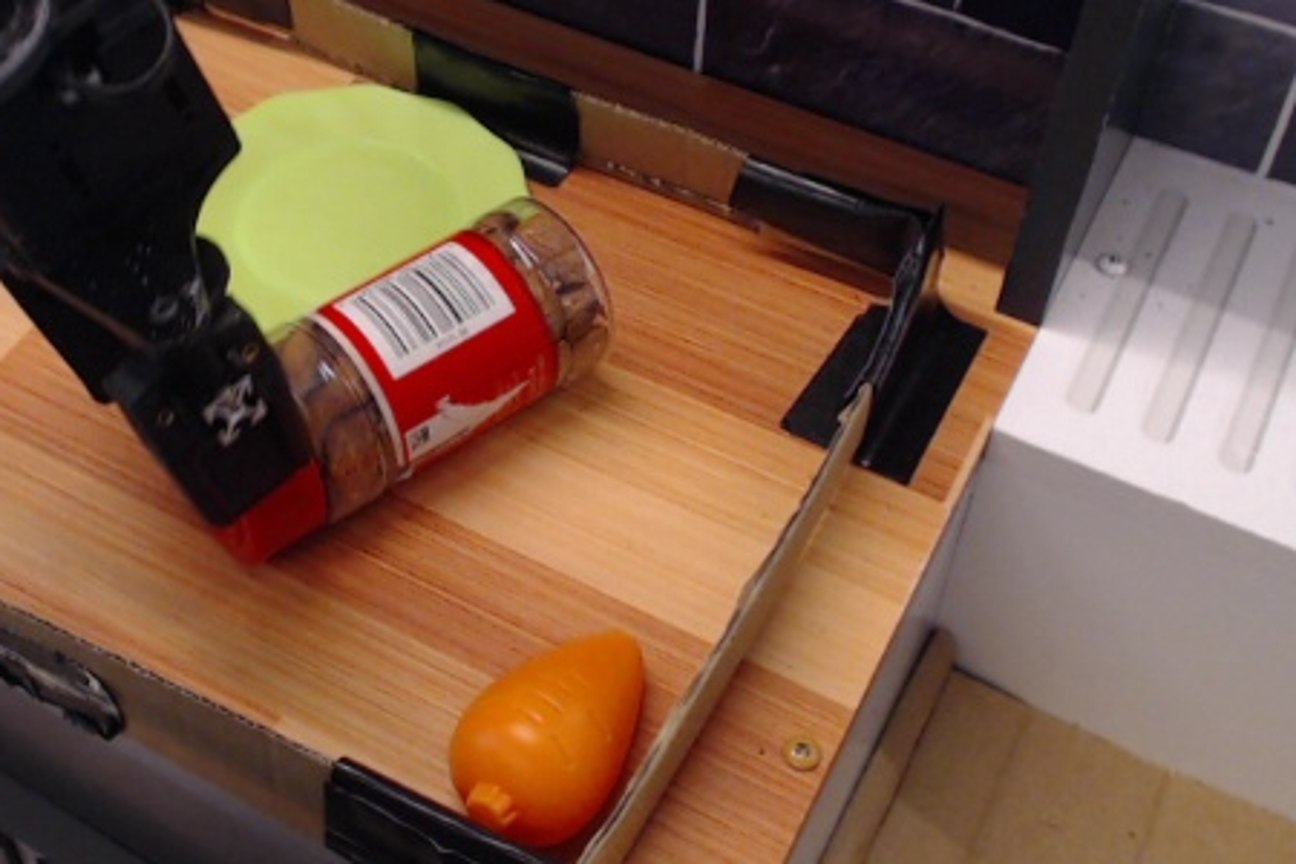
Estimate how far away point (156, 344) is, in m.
0.30
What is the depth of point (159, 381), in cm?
32.0
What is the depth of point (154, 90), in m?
0.32
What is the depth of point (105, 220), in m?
0.33
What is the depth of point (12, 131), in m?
0.31
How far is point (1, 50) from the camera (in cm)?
30.1
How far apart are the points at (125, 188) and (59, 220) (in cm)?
1.4
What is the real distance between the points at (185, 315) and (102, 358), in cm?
9.1
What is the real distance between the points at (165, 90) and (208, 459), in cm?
6.9
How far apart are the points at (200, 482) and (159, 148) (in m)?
0.06
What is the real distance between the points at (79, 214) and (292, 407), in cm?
5.5
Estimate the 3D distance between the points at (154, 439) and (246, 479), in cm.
3.2
